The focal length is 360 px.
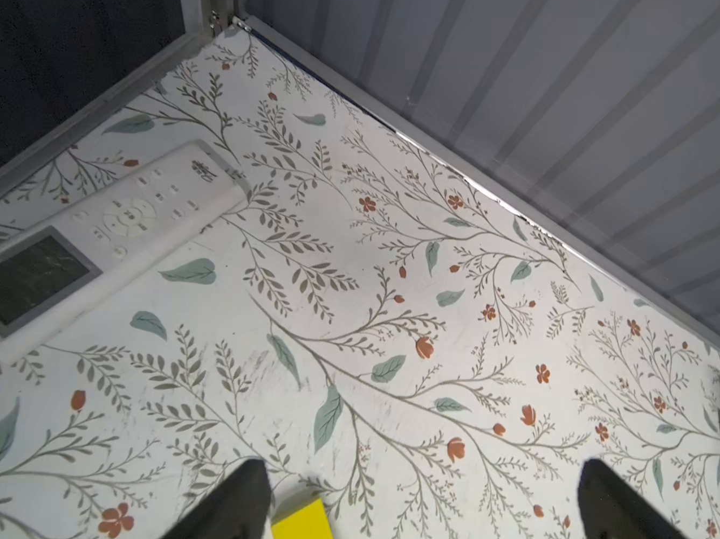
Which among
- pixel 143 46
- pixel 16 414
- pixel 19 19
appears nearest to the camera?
pixel 16 414

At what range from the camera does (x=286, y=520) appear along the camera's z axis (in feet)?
0.70

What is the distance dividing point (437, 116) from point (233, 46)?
20.4 centimetres

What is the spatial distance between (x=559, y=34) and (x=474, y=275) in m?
0.20

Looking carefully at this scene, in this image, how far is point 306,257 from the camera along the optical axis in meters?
0.29

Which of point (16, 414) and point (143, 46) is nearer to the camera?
point (16, 414)

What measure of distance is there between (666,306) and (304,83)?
1.589ft

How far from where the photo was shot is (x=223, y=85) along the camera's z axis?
33.5 cm

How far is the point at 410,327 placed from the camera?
292 millimetres

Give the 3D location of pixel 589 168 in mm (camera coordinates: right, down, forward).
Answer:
(240, -100, 345)

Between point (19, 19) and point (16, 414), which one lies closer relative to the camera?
point (16, 414)

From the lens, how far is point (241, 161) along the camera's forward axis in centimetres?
31.1

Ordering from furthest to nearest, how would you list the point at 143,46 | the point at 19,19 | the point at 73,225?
the point at 143,46, the point at 19,19, the point at 73,225

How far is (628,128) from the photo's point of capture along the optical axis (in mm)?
299

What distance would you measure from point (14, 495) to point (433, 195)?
327 mm

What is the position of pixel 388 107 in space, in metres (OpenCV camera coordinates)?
(0.034, -0.169, 0.407)

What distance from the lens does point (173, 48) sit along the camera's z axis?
39.0 centimetres

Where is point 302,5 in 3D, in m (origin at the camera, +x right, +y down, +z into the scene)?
(-0.054, -0.245, 0.375)

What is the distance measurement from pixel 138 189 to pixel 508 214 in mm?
317

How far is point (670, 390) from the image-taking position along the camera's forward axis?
333mm

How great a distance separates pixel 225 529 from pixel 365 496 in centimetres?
18.4

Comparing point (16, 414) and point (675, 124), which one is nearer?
point (16, 414)

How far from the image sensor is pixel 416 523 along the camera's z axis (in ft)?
0.78
